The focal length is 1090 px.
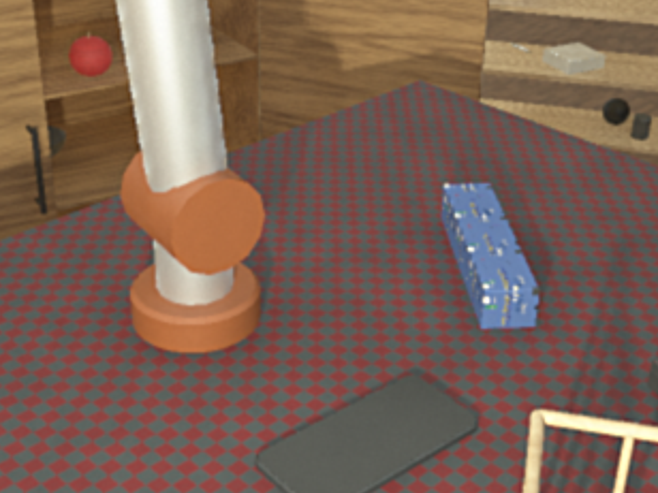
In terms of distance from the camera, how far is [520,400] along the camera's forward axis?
2.756 feet

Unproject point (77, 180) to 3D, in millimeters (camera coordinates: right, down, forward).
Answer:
(-420, -111, 1818)

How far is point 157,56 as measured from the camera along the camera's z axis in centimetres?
76.8

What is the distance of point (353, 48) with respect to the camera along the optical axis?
174.5cm

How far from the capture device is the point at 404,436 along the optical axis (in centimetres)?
78.8

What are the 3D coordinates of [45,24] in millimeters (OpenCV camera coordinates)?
(-496, -390, 1900)

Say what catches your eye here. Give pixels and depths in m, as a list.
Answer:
- box [490, 257]: 0.951 m

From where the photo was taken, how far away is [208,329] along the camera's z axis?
870 mm

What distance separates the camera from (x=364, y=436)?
787 mm

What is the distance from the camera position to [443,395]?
82.9 centimetres

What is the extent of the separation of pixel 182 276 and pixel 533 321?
29.7 cm

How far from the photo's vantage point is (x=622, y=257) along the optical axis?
3.381ft
